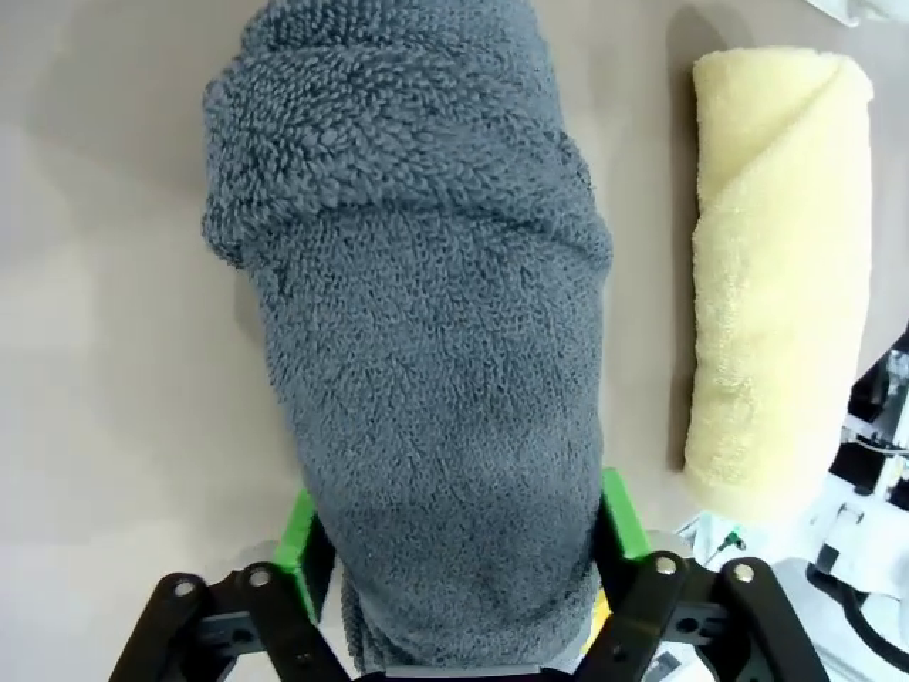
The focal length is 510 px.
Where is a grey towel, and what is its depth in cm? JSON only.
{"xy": [428, 314], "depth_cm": 8.3}
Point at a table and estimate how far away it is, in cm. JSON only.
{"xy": [100, 357], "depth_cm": 11.6}
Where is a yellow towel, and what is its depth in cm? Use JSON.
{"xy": [774, 272], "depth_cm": 16.7}
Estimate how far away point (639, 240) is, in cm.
19.6
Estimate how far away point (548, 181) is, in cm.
8.3
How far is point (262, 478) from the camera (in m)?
0.149
